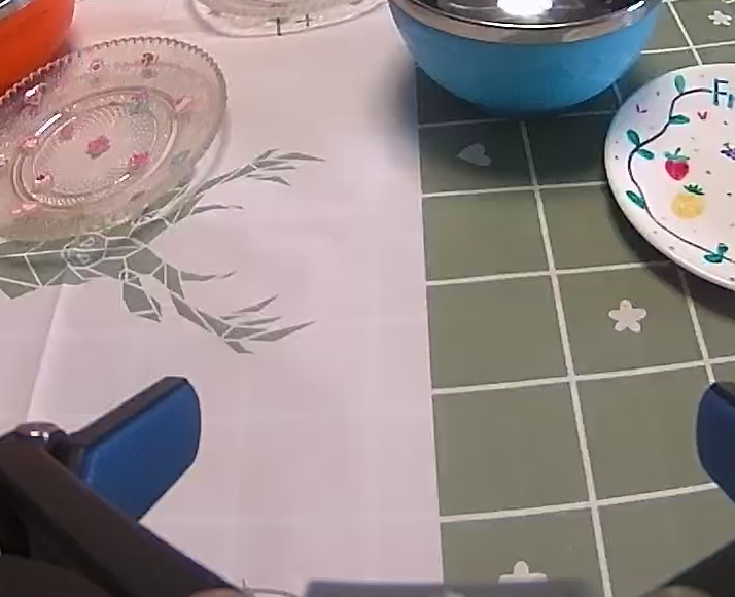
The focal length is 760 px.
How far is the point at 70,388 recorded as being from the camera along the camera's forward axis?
11.26 inches

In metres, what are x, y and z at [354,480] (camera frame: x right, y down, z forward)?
(-0.005, 0.060, 0.250)

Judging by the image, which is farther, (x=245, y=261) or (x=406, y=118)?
(x=406, y=118)

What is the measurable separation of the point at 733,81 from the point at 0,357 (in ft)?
1.171

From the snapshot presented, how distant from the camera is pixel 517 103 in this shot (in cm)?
31.3

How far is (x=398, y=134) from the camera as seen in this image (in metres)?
0.352

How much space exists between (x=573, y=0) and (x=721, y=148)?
9.9cm

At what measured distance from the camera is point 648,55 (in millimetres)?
366

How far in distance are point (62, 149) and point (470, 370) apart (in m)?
0.244

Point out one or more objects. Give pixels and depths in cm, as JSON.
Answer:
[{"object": "blue bowl", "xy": [523, 2], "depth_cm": 34.2}]

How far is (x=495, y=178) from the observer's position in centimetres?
32.6

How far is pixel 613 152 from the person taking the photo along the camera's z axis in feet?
1.011

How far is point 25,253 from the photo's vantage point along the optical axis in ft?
1.090

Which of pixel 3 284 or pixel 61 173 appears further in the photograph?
pixel 61 173

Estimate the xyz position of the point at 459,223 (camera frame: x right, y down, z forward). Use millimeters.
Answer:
(37, -30, 312)

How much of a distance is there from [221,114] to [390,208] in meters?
0.111

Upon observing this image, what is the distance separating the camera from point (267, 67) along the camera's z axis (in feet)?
1.301

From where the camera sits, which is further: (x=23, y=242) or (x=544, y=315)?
(x=23, y=242)
